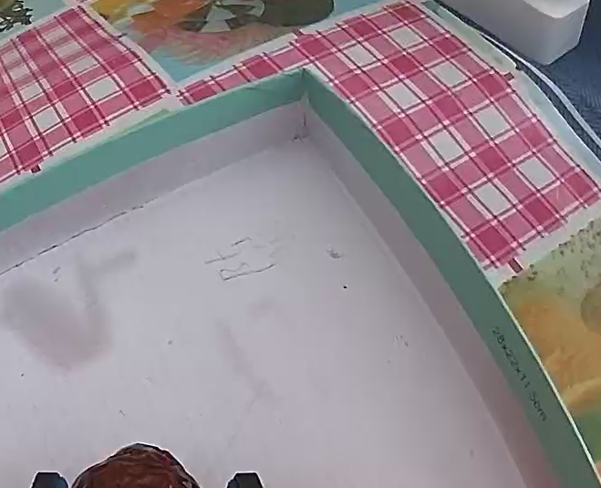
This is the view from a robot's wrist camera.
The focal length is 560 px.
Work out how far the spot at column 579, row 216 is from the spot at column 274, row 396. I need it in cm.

roughly 12.7 cm

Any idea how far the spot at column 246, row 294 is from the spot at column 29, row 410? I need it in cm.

roughly 7.2 cm

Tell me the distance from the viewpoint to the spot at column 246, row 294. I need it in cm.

roughly 16.2 cm

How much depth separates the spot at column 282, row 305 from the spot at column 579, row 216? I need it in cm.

roughly 2.4 cm

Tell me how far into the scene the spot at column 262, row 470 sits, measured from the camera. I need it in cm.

roughly 13.5 cm

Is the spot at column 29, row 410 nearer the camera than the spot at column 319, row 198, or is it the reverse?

the spot at column 29, row 410

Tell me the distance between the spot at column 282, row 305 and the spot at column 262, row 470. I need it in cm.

roughly 4.8 cm

